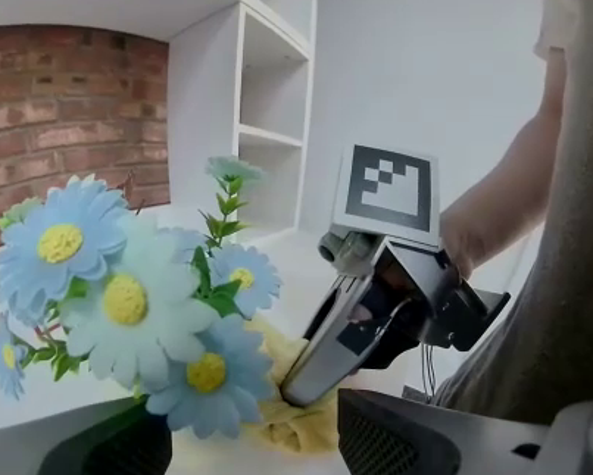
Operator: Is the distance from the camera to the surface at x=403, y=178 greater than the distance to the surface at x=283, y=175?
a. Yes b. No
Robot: b
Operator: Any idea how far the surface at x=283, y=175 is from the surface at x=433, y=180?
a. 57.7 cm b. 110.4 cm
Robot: a
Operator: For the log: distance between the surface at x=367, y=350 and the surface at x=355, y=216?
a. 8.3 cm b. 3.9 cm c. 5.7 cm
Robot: a
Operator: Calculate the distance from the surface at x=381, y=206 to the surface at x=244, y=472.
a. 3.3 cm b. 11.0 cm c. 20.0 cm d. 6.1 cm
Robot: c
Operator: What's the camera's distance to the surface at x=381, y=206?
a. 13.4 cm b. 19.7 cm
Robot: a
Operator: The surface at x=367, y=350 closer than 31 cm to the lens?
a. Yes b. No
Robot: a
